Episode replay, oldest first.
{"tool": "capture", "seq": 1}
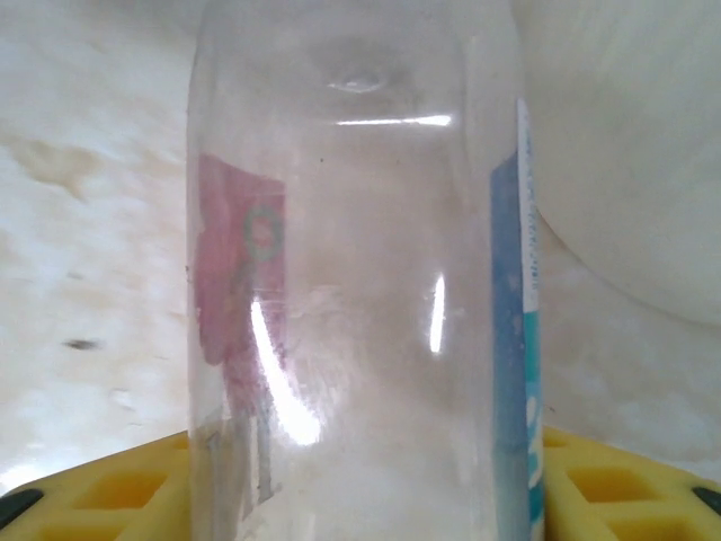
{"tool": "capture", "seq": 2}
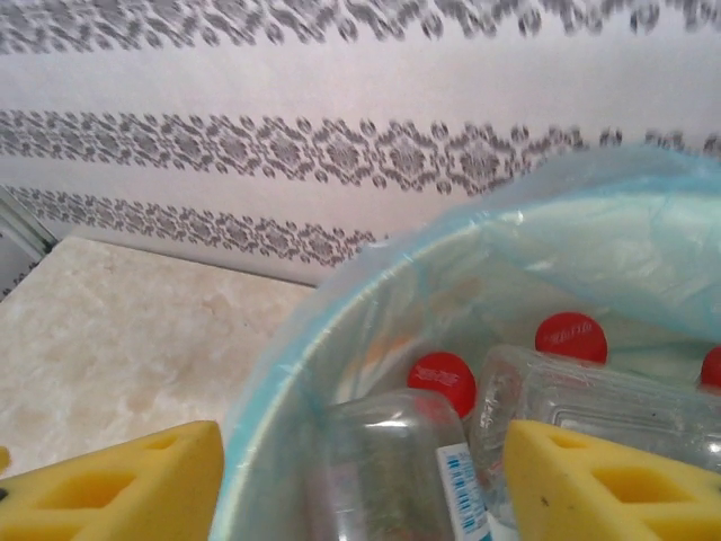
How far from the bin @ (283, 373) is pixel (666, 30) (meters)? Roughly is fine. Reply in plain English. They're about 0.27 m apart.
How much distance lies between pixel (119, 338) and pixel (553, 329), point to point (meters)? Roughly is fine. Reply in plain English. roughly 0.56 m
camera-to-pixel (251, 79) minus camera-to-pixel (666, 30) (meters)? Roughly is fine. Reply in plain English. About 0.13 m further away.
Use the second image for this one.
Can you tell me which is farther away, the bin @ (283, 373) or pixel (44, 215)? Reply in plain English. The farther one is pixel (44, 215).
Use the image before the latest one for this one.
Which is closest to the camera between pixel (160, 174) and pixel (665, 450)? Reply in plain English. Pretty sure it's pixel (665, 450).
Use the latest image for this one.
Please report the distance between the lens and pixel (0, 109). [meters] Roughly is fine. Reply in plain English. I'd say 0.53 m.
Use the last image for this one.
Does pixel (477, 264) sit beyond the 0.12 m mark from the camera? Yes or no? yes
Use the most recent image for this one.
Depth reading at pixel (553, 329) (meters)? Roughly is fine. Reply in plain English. 0.21 m from the camera.
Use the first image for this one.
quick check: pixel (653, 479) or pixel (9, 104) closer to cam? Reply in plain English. That's pixel (653, 479).
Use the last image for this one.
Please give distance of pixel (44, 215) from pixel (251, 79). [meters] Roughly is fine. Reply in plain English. Straight line: 0.56 m.
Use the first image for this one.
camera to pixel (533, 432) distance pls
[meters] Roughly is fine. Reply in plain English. Maybe 0.08 m.
